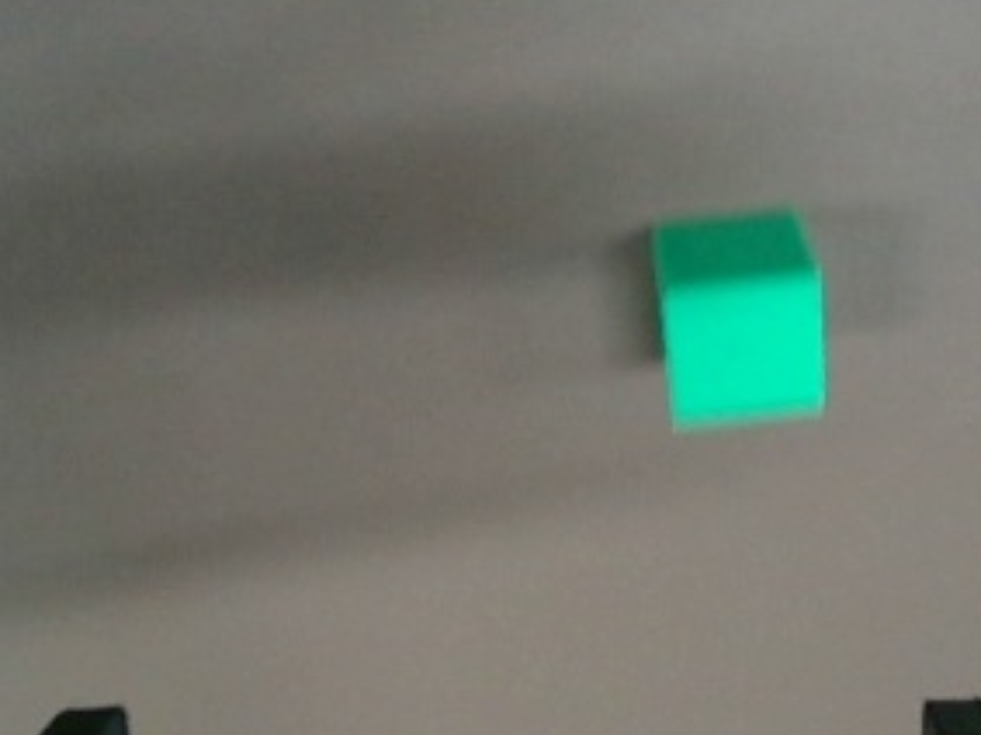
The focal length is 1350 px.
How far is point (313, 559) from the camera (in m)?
0.372
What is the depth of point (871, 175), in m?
0.327
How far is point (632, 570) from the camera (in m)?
0.379
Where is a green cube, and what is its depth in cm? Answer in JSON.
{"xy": [736, 279], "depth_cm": 30.3}
